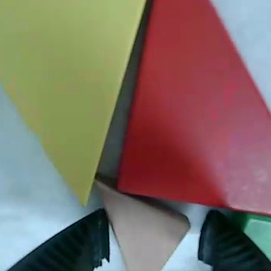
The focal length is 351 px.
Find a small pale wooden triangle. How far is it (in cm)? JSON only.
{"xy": [141, 232], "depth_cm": 11.7}
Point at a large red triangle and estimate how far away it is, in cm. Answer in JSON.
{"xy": [202, 115], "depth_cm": 10.2}
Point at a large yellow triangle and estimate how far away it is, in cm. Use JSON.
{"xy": [50, 69], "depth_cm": 9.3}
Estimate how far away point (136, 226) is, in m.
0.116
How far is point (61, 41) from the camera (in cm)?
9.1
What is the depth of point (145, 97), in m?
0.100
